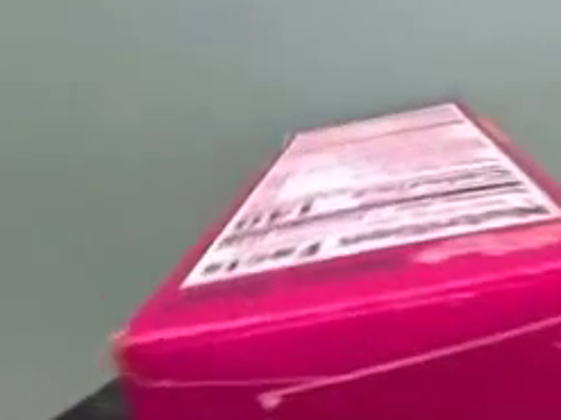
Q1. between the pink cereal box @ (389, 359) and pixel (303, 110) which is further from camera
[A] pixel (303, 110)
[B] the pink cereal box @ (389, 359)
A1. A

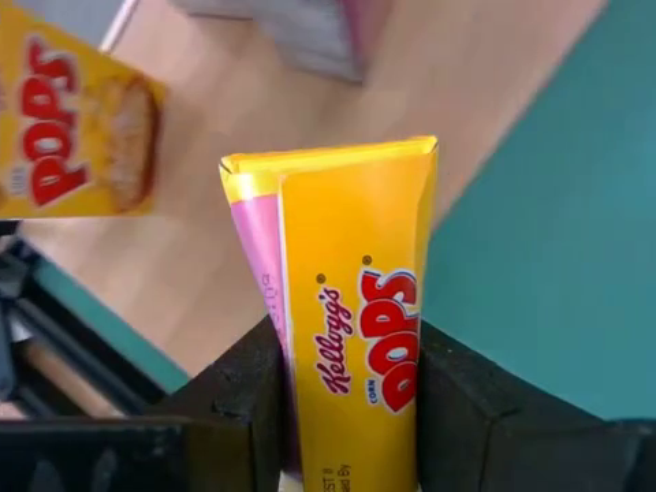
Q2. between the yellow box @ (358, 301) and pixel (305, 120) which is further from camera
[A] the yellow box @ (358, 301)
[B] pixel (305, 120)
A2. B

